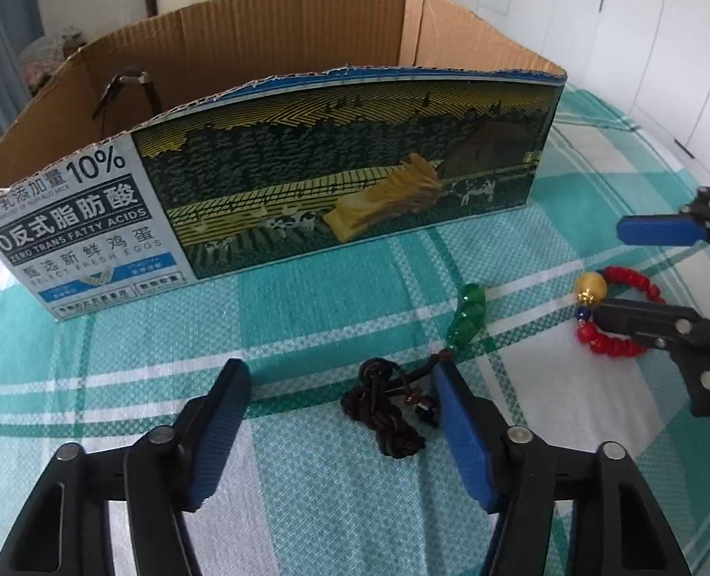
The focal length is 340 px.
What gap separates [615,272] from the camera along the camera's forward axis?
150 mm

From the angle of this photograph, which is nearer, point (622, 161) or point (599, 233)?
point (599, 233)

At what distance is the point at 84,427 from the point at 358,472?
111 millimetres

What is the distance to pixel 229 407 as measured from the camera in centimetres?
9.5

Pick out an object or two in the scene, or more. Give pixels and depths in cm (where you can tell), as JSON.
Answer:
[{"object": "open cardboard egg box", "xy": [286, 189], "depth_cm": 12.1}, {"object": "dark cord necklace", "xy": [387, 415]}, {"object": "dark strap", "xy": [153, 96], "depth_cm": 16.1}, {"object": "bracelet", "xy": [615, 342]}, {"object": "green gourd pendant", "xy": [470, 314], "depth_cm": 13.5}]

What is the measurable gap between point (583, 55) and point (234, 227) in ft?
7.43

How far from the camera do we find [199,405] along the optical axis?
8.4 cm

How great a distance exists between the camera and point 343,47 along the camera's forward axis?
0.24m

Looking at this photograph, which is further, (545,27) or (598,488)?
(545,27)

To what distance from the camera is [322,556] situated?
84mm

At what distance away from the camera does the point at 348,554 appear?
85mm

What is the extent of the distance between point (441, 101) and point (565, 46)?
7.514 ft

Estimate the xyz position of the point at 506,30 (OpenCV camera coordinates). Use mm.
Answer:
(1128, -1843, 1797)

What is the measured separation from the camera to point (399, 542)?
0.09 metres

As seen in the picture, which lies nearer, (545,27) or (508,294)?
(508,294)

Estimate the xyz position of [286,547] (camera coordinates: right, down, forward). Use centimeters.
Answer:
(-2.1, 8.3, 8.6)

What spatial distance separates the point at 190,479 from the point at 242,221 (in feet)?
0.31

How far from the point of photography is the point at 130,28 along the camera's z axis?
0.16 metres
